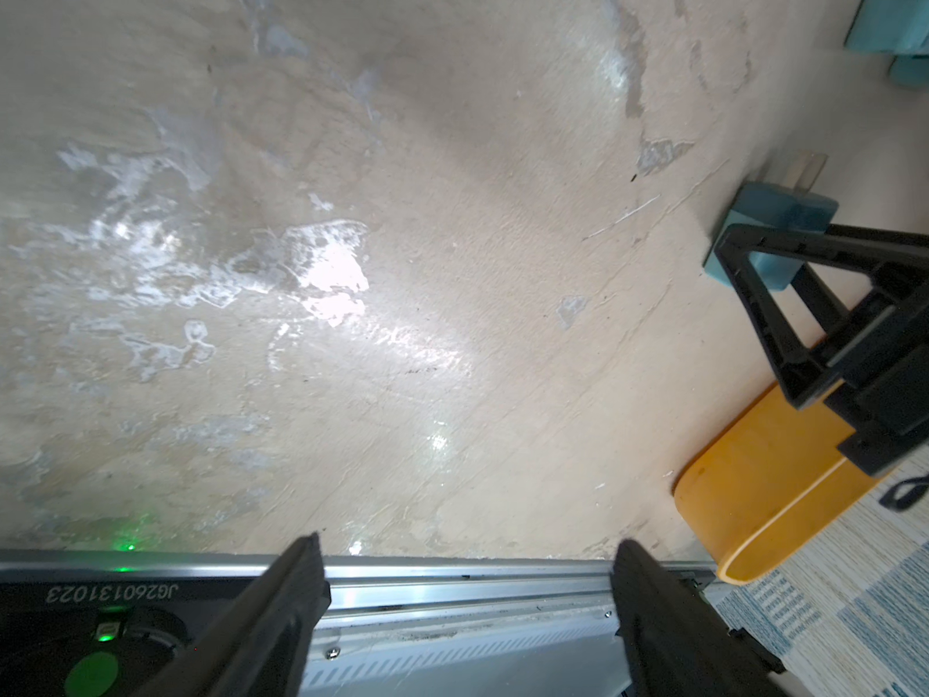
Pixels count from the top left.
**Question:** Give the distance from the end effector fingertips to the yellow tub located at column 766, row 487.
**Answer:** Around 29.6 cm

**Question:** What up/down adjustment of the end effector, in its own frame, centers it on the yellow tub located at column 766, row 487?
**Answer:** Down 13.5 cm

